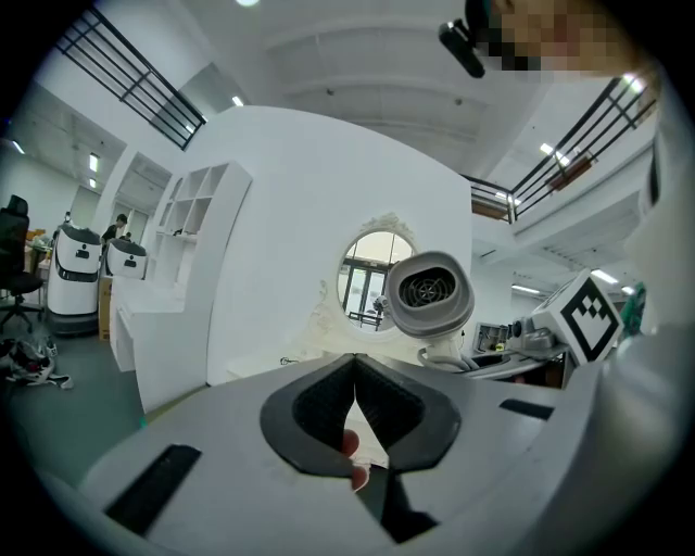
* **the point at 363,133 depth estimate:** 1046 millimetres
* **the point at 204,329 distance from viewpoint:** 964 millimetres
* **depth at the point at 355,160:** 1013 millimetres
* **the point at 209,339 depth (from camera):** 1001 millimetres
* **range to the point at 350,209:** 958 millimetres
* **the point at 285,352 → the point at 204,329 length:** 800 millimetres
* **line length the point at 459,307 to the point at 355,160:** 1241 millimetres
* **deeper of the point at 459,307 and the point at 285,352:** the point at 285,352
